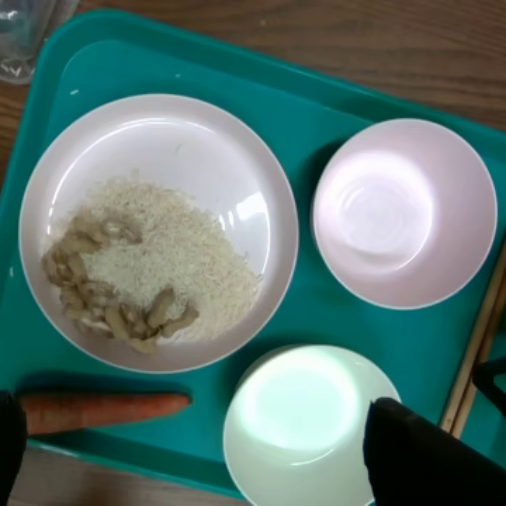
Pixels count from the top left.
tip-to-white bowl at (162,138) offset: left by 2.3 centimetres; up by 0.6 centimetres; forward by 24.6 centimetres
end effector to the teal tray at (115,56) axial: 27.1 centimetres
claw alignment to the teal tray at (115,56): left by 5.6 centimetres; up by 5.6 centimetres
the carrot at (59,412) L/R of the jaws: left
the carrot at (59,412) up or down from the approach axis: down
